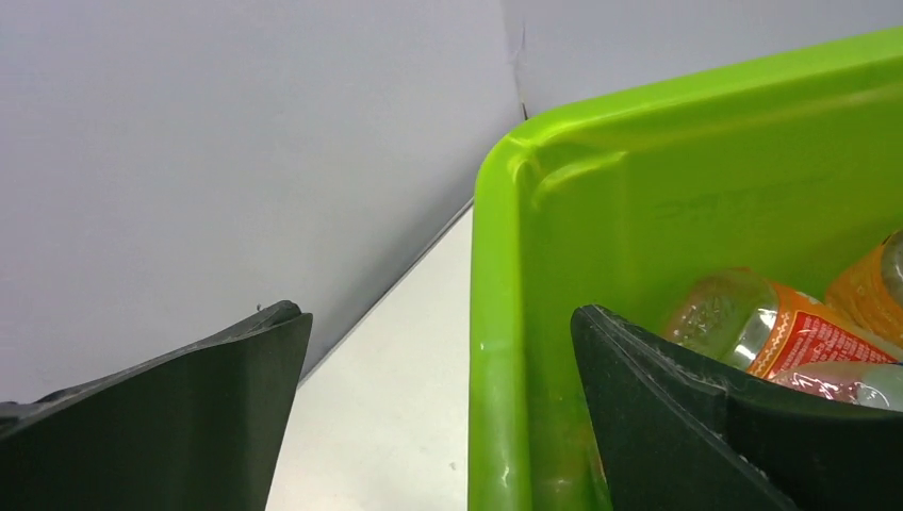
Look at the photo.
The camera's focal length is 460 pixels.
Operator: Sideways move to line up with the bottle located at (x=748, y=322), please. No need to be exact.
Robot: Right by 0.14 m
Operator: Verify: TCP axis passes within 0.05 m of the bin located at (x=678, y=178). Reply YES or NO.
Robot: NO
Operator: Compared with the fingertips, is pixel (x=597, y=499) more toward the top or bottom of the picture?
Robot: Bottom
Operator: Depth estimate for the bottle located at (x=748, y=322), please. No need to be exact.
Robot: 0.21 m
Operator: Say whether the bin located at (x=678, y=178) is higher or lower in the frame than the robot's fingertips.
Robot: Higher
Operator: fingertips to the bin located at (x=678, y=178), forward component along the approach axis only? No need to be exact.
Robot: 0.08 m
